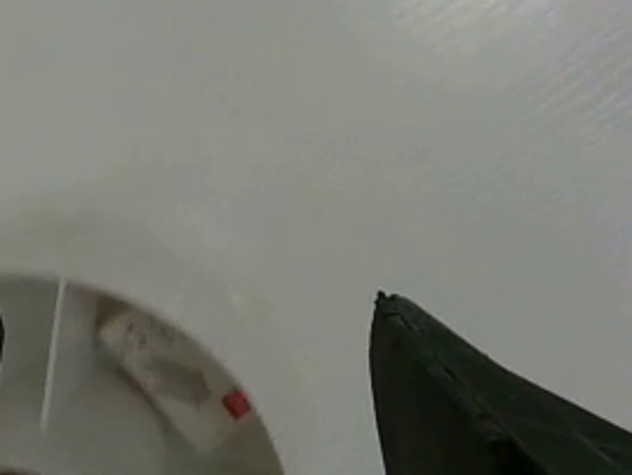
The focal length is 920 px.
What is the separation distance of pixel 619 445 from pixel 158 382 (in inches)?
8.60

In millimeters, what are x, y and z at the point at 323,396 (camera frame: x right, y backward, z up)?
(2, -340, -58)

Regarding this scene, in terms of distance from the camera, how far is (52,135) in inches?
12.67

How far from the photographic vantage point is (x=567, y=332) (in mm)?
339

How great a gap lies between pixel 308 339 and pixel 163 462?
7.7 centimetres

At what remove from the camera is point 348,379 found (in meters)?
0.340

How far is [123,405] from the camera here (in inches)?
11.07

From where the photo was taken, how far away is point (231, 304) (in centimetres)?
33.4

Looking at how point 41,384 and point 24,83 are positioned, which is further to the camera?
point 24,83

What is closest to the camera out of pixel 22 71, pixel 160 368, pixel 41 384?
pixel 41 384

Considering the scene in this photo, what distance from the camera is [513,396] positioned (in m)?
0.102

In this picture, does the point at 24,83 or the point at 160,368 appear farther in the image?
the point at 24,83

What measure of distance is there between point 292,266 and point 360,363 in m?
0.043

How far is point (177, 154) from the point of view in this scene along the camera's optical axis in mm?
324

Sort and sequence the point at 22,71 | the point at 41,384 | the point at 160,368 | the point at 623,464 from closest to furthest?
the point at 623,464, the point at 41,384, the point at 160,368, the point at 22,71

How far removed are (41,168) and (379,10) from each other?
0.132 m

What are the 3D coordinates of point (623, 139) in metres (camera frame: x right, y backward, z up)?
(0.105, -0.329, 0.034)

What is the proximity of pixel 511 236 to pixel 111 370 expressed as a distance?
5.76 inches

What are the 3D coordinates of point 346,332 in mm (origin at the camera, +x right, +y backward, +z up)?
(10, -337, -34)

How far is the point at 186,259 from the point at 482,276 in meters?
0.106

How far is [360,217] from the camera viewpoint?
1.084 ft

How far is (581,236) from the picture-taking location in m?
0.334

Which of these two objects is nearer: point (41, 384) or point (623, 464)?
point (623, 464)
